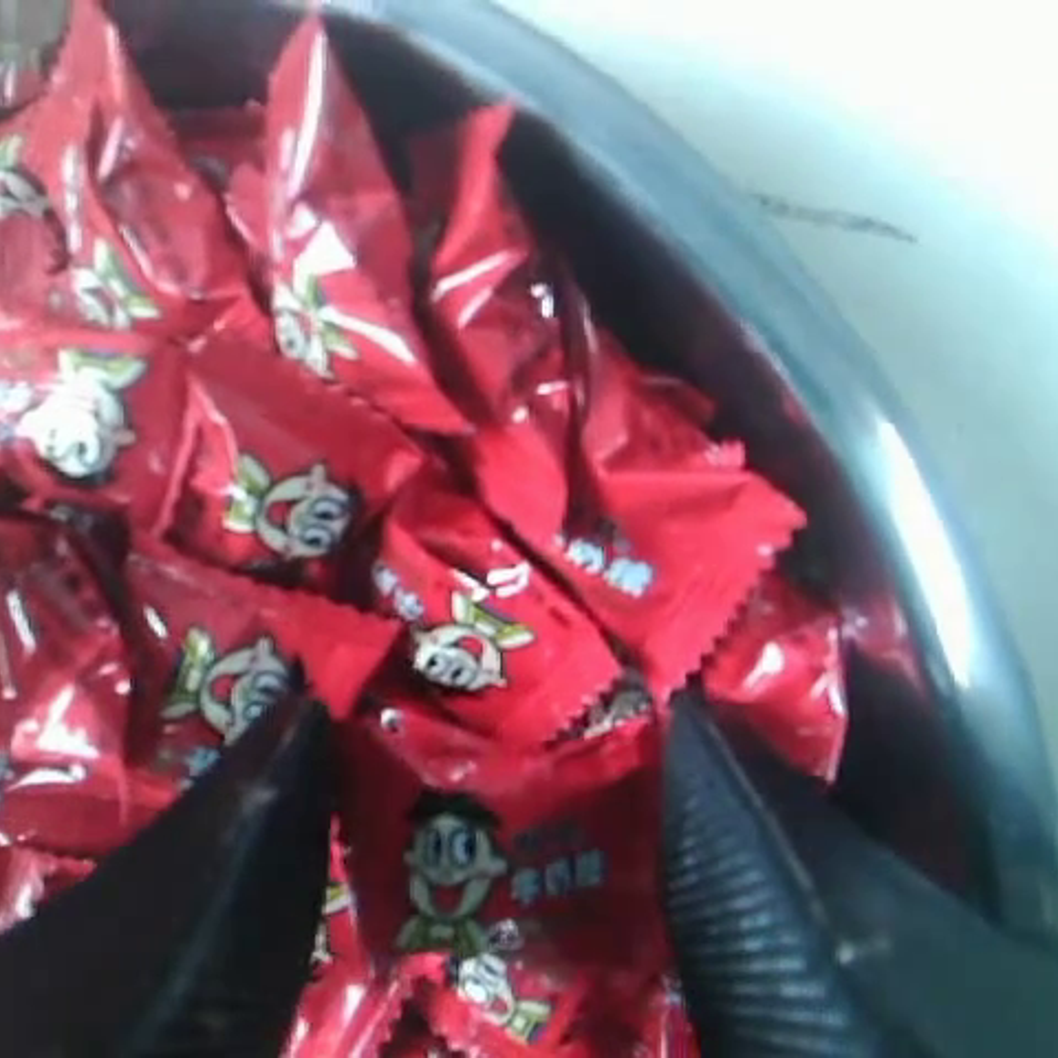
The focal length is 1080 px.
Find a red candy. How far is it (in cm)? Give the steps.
Pixel: (774, 677)
Opposite edges: (728, 633), (848, 713)
Apparent span = √((848 - 728)² + (713 - 633)²) = 144 px
Physical span ≈ 1.6 cm
Distance from the camera = focal length × physical span / apparent span = 1080 × 1.6 / 144 = 12.0 cm
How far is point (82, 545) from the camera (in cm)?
12.2
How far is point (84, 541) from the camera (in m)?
0.122
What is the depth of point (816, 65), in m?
0.140
